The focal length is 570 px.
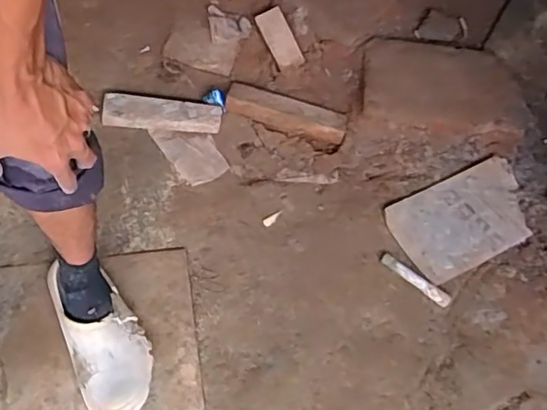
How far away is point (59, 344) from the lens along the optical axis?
3.015 ft

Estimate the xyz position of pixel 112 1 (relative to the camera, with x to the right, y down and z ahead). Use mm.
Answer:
(-358, -452, 1248)

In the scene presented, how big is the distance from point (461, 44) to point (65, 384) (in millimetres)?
1054

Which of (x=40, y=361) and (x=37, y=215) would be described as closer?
(x=37, y=215)

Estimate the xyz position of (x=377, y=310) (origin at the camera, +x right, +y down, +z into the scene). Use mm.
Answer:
(180, 187, 1040)

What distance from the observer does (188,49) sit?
123.1cm

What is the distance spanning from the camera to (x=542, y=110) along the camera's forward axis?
1258 millimetres

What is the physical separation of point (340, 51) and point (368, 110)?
0.156 m

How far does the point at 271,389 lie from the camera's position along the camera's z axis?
3.086 feet

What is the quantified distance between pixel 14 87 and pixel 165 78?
2.537ft

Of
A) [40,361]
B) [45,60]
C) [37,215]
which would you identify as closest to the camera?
[45,60]

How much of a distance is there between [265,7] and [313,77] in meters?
0.202

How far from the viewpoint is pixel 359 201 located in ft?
3.706

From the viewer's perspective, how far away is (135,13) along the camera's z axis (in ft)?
4.082

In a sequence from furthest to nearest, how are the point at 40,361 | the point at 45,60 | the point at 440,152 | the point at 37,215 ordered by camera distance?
the point at 440,152, the point at 40,361, the point at 37,215, the point at 45,60

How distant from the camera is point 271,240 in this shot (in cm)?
107.5

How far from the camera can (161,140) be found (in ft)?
3.673

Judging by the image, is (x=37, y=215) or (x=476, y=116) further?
(x=476, y=116)

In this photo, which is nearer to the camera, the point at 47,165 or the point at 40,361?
the point at 47,165

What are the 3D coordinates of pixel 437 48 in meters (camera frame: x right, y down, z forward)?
(0.340, -0.329, 1.269)

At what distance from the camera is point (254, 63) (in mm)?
1261

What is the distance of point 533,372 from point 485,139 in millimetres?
459

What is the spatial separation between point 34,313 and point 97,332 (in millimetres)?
149
